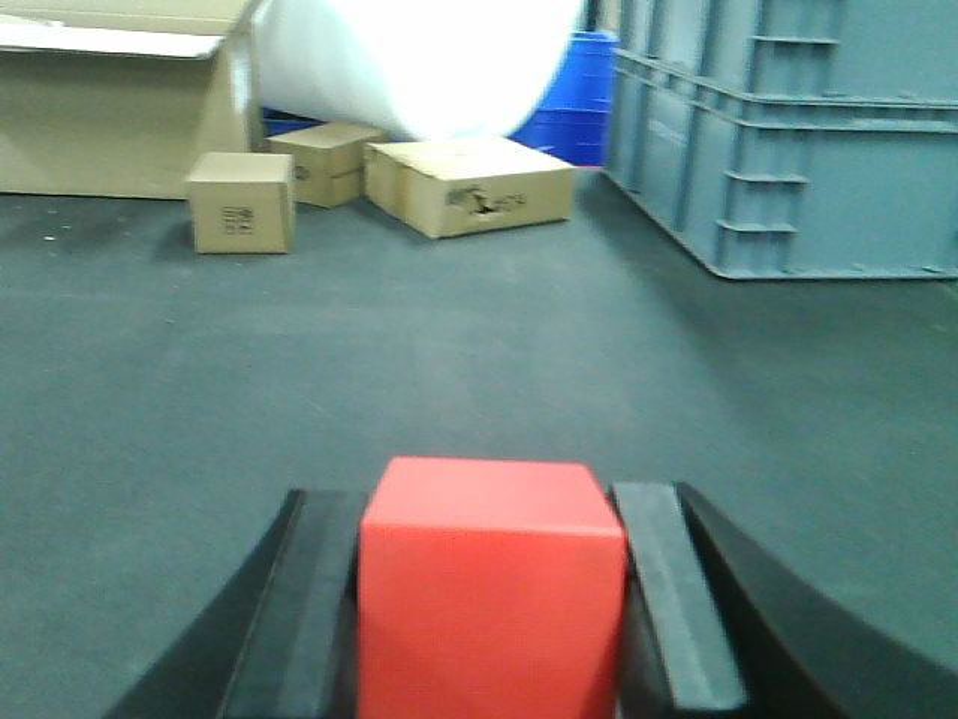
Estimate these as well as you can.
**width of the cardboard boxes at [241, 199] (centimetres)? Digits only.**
12.3

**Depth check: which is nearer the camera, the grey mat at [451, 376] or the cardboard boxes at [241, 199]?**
grey mat

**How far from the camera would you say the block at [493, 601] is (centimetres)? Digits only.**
9.2

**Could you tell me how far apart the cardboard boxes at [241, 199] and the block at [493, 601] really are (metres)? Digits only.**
0.898

